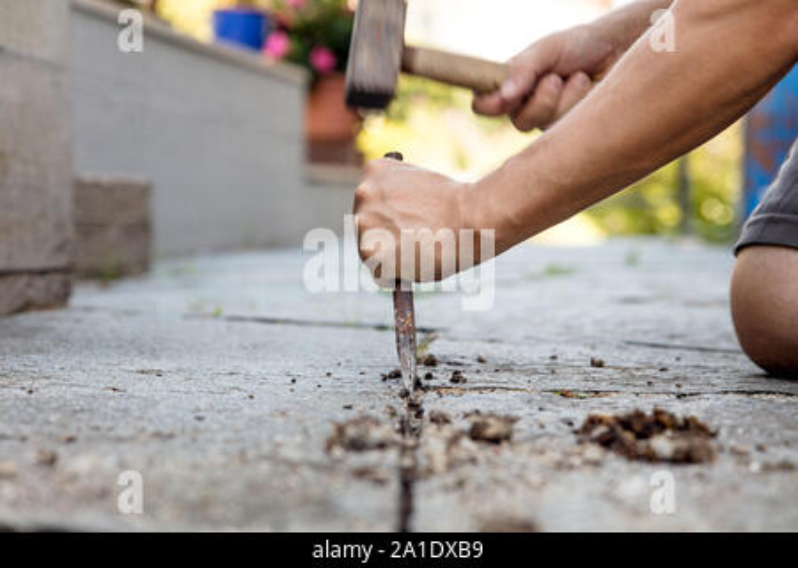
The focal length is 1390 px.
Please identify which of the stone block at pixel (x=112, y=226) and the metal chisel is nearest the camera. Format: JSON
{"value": "metal chisel"}
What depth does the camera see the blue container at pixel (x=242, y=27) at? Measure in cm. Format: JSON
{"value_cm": 315.9}
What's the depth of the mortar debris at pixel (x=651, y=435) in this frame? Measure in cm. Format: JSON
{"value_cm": 98.9}
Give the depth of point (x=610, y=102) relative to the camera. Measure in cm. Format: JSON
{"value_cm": 102.2}
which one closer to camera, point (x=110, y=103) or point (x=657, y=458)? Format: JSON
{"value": "point (x=657, y=458)"}
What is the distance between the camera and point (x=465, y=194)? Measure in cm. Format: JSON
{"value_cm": 105.1}
